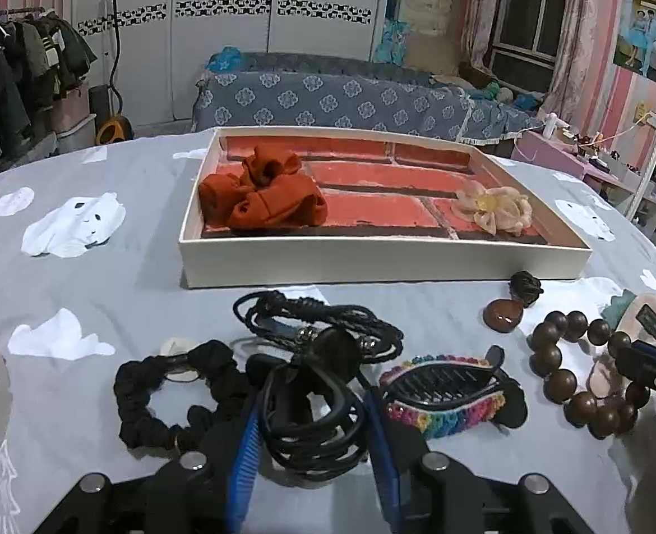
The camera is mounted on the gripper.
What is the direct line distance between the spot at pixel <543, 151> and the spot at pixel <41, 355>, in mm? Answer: Roughly 2025 mm.
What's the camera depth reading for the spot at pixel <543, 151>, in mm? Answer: 1522 mm, roughly.
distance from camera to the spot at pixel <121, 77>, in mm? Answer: About 2500 mm.
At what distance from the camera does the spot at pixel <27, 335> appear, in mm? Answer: Roughly 147 mm.
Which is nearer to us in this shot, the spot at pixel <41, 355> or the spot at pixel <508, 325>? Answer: The spot at pixel <41, 355> sits closer.
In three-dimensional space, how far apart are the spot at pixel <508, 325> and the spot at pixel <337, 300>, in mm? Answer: ~112 mm
